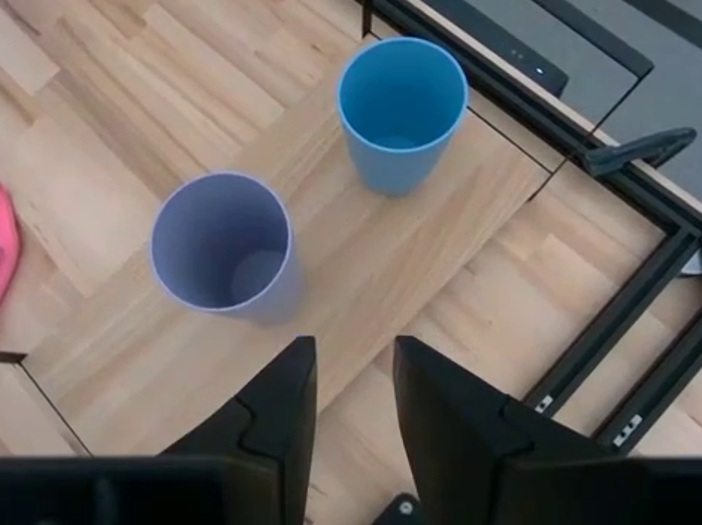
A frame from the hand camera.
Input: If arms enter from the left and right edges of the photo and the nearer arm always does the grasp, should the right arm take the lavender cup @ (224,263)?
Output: no
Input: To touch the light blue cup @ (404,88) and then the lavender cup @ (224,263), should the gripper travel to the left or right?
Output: left
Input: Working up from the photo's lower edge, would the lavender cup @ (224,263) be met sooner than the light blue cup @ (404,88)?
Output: yes
